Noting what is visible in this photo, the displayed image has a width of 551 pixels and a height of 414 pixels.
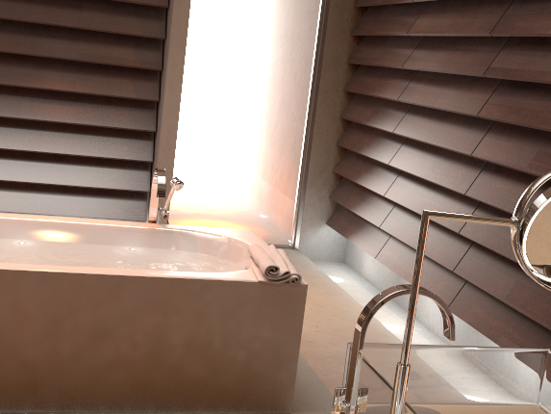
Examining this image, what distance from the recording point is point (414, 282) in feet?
3.82

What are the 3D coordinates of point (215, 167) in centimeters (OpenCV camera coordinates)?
(-40, -27, 577)

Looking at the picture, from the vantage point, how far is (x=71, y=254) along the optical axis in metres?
3.45

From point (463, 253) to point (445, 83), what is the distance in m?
0.95

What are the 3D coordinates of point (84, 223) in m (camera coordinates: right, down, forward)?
(-0.82, 0.07, 3.68)

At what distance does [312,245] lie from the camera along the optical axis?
6024 millimetres

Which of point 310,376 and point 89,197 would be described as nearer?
point 310,376

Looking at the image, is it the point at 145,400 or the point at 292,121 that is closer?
the point at 145,400

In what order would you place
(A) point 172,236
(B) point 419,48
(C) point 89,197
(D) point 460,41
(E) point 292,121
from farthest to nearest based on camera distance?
(E) point 292,121 → (C) point 89,197 → (B) point 419,48 → (D) point 460,41 → (A) point 172,236

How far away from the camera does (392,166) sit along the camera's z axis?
4.92 m

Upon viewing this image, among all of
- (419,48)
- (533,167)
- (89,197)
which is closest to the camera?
(533,167)

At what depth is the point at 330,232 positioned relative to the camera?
238 inches

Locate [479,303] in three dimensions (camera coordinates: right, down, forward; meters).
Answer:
(0.95, 0.45, 3.95)

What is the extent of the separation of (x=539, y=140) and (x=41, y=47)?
2.95 m

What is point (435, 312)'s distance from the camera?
4661 mm

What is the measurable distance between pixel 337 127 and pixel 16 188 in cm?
216

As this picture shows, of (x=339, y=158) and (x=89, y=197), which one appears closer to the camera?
(x=89, y=197)

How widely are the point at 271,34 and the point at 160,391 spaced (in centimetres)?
323

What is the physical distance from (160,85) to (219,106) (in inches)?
20.9

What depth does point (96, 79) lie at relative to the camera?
5.16m

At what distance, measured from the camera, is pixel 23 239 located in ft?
11.8

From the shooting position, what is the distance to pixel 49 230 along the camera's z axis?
364cm

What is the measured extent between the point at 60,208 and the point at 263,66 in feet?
5.37
